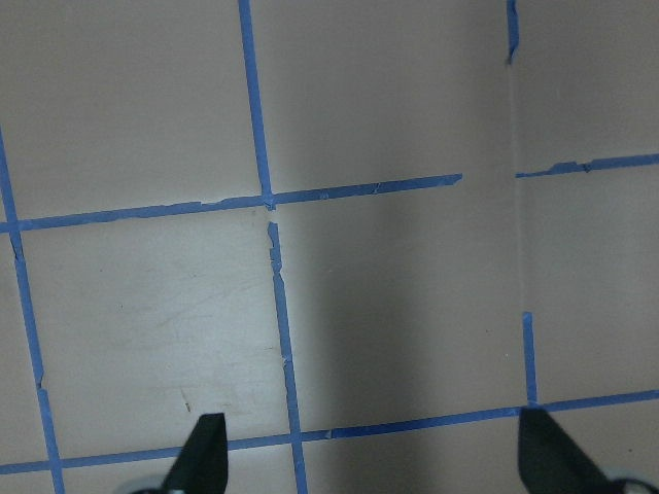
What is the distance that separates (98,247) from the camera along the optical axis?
450 mm

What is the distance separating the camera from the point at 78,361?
462 mm

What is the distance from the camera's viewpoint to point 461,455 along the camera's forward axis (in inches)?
19.18

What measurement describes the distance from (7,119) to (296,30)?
27.5 cm

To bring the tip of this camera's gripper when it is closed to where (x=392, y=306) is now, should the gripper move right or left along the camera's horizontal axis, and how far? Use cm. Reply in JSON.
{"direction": "right", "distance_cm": 4.7}

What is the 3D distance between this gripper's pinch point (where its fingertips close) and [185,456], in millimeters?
64

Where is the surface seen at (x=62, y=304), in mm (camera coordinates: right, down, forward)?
(-257, 53, 455)

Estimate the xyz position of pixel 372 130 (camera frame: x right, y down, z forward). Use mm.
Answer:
(37, -111, 446)

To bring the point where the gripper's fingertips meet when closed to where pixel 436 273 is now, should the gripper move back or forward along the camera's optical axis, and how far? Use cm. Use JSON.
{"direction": "forward", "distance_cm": 30.4}

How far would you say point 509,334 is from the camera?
1.556 feet

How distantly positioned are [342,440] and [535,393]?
0.201 metres

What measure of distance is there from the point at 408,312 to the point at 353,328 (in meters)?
0.056

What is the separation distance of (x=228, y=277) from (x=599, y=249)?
363mm

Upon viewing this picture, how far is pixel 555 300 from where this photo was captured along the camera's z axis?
18.58 inches

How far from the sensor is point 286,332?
0.466 meters

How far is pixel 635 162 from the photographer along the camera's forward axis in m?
0.458

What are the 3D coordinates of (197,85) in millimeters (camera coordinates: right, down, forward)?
(-123, -149, 435)

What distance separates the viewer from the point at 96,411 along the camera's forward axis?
1.536 ft

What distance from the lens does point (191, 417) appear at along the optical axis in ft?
1.550

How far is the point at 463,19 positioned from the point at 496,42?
0.123ft

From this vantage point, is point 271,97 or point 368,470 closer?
point 271,97

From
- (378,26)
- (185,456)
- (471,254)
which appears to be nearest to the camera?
(185,456)

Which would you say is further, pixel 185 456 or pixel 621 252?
pixel 621 252

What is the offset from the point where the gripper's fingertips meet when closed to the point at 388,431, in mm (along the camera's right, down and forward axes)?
(44, 127, 321)

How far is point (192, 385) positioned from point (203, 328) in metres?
0.058

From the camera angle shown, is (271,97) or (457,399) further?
(457,399)

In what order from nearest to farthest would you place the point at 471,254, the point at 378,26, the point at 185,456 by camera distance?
the point at 185,456, the point at 378,26, the point at 471,254
